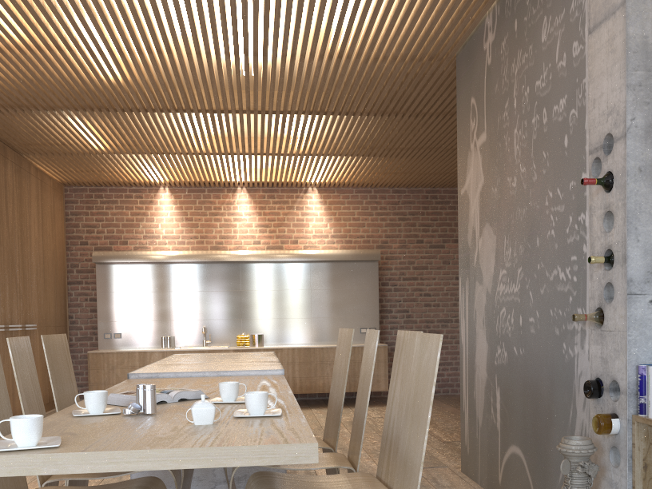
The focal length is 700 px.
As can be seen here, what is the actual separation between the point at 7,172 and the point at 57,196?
2006mm

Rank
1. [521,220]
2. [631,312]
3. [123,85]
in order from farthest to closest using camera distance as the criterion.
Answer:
1. [123,85]
2. [521,220]
3. [631,312]

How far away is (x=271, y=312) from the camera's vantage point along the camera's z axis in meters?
10.3

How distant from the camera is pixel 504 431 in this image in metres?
4.44

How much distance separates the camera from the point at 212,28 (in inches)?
201

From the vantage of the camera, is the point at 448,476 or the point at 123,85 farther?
the point at 123,85

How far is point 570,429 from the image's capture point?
11.4 ft

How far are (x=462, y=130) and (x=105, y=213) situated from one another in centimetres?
668

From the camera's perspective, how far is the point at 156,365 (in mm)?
5230

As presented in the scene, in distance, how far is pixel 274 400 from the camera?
3.10 meters

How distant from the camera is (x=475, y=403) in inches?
199

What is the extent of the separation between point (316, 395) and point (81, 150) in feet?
15.8

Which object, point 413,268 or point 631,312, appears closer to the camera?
point 631,312

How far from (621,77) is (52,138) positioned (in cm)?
642

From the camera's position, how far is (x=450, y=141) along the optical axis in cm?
830

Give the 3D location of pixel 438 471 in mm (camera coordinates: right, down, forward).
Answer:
(904, 1815, 5435)

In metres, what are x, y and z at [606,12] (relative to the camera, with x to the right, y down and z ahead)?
(1.27, -1.04, 3.32)

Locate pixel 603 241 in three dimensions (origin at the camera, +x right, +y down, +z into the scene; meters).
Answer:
(1.28, -0.01, 3.24)

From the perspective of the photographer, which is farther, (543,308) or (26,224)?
(26,224)

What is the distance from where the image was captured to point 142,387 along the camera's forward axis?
275 cm

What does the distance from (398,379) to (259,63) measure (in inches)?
164

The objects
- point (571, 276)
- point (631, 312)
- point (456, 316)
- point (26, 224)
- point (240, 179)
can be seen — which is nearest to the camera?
point (631, 312)

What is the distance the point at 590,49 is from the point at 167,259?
7.50 metres
